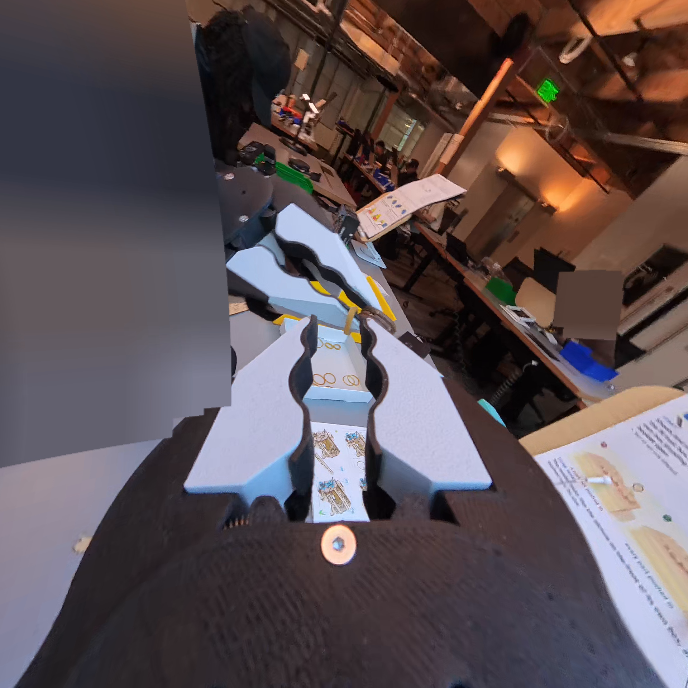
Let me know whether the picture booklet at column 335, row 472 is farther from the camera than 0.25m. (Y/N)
Y
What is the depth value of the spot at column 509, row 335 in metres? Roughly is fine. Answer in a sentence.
Measured from the camera, the spot at column 509, row 335 is 2.0m away.
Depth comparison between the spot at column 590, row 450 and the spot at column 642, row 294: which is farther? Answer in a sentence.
Of the spot at column 590, row 450 and the spot at column 642, row 294, the more remote from the camera is the spot at column 642, row 294.
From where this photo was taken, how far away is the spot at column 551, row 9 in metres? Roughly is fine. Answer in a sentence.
In this image, the depth of the spot at column 551, row 9 is roughly 3.7m.
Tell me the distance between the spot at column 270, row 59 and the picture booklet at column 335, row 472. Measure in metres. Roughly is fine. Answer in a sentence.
The vector from the spot at column 270, row 59 to the picture booklet at column 335, row 472 has a length of 1.1m.
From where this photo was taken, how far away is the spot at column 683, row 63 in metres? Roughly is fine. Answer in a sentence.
The spot at column 683, row 63 has a depth from the camera of 3.3m.
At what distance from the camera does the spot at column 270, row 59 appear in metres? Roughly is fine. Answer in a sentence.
Judging by eye, the spot at column 270, row 59 is 0.8m from the camera.
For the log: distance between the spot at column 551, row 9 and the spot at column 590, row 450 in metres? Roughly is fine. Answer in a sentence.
The segment joining the spot at column 551, row 9 and the spot at column 590, row 450 has a length of 6.0m.
